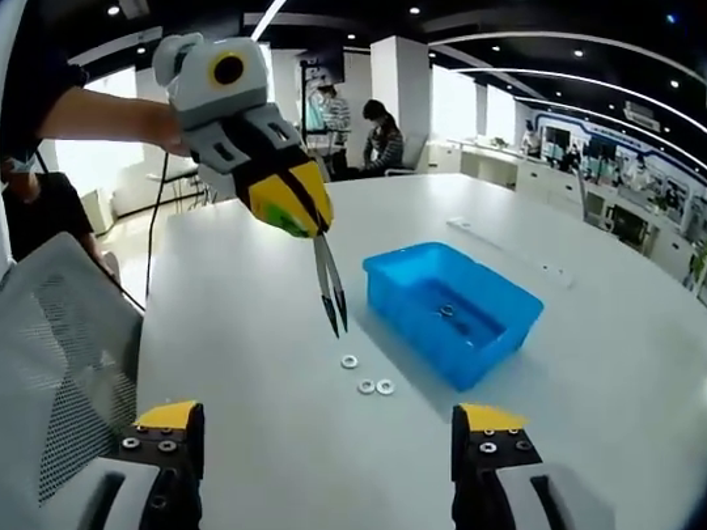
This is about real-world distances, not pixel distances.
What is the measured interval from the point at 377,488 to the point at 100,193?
4.465 meters

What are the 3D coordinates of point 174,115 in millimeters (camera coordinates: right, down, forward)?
(-129, -115, 153)

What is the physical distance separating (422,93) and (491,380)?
15.042 feet

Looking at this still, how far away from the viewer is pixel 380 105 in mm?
2016

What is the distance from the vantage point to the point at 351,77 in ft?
11.954

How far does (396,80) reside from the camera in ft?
11.185

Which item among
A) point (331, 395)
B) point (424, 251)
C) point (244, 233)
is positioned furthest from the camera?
point (244, 233)

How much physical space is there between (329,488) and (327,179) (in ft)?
7.968

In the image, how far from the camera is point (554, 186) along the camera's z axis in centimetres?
189.5

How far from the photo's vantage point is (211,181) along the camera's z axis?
0.538ft

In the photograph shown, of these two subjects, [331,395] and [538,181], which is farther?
[538,181]

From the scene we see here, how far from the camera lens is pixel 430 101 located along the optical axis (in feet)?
12.503

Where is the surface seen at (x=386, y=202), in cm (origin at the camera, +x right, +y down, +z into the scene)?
(8.6, -15.9, 68.7)

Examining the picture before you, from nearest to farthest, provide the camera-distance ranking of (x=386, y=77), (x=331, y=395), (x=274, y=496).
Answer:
(x=274, y=496) → (x=331, y=395) → (x=386, y=77)

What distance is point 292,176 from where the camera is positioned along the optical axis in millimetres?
167

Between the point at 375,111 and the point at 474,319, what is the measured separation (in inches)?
86.11

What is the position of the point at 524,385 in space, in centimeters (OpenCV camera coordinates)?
(16.2, 10.7, 20.4)

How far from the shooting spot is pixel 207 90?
0.146 metres

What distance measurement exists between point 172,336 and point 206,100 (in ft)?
0.792

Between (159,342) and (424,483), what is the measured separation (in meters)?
0.290

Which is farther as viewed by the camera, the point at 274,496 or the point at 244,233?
the point at 244,233

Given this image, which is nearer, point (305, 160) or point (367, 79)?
point (305, 160)

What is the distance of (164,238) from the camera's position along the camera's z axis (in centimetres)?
50.4
